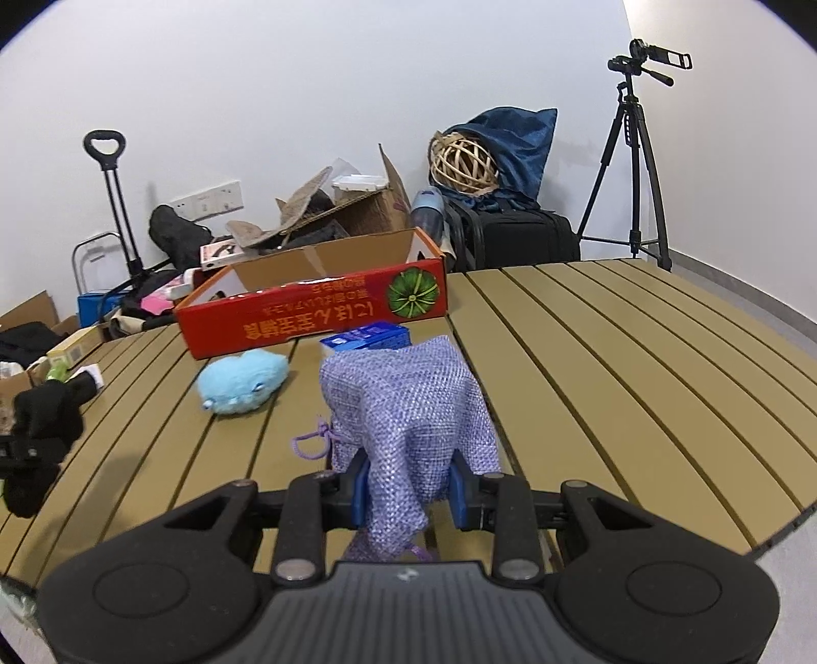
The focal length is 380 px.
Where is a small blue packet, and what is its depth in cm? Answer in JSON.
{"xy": [365, 336], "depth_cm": 35.4}
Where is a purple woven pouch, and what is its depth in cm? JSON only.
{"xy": [403, 403], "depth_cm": 13.2}
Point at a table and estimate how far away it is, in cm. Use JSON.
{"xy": [638, 357], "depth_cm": 31.3}
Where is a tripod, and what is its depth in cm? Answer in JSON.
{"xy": [633, 169], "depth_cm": 81.0}
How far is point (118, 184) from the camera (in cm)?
72.7
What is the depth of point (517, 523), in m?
0.071
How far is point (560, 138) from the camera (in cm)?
100.5
